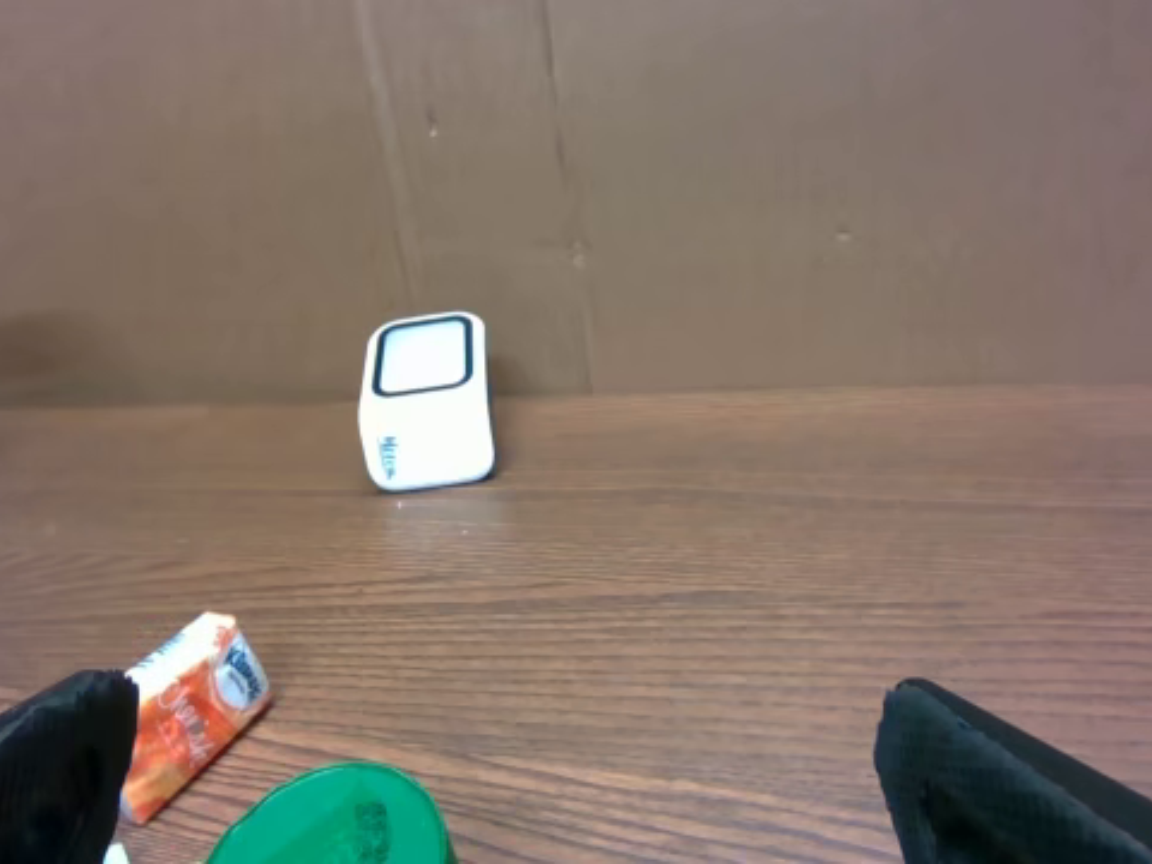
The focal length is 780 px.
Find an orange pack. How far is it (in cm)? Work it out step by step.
Location: (205, 687)
Edges: (133, 668), (214, 752)
Size in pixels = √((214 - 133)² + (752 - 668)²) = 117 px
Physical size ≈ 5.2 cm
Depth = focal length × physical size / size in pixels = 780 × 5.2 / 117 = 34.7 cm
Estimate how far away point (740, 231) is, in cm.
56.0
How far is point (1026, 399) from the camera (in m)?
0.53
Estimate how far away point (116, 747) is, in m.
0.09
